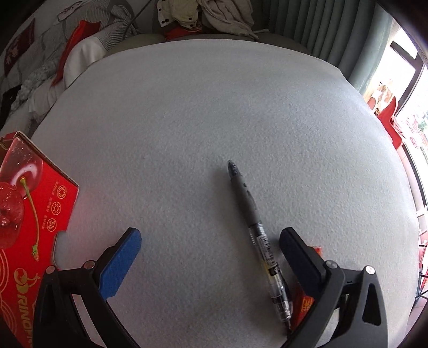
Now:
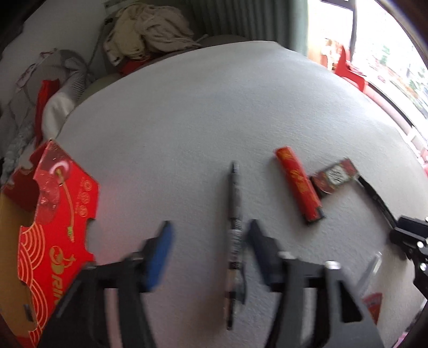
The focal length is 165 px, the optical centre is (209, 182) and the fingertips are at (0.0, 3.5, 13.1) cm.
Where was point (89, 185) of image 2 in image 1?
[64, 191]
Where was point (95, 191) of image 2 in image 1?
[71, 198]
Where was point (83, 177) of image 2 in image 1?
[57, 181]
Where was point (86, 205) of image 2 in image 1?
[56, 217]
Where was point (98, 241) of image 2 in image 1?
[65, 257]
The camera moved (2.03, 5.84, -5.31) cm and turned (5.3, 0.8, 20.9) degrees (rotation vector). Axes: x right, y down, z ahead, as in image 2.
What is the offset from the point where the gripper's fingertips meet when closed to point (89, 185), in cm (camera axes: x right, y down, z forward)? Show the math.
In image 1: (64, 191)
Lens distortion: too large to triangulate
Depth by eye ≈ 15.0 cm
Right of the camera ≈ -13.6 cm
Down from the camera ≈ 0.3 cm
Offset = (right, down, depth) − fingertips = (-13.6, 0.3, 15.0) − (0.0, 3.5, 13.1) = (-13.6, -3.2, 1.9) cm
Between the fingers? no
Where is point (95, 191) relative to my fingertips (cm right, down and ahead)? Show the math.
In image 1: (71, 198)
Lens distortion: too large to triangulate
Depth by eye ≈ 15.9 cm
Right of the camera ≈ -13.3 cm
Down from the camera ≈ 1.0 cm
Offset = (right, down, depth) − fingertips = (-13.3, 1.0, 15.9) − (0.0, 3.5, 13.1) = (-13.3, -2.5, 2.8) cm
Between the fingers? no
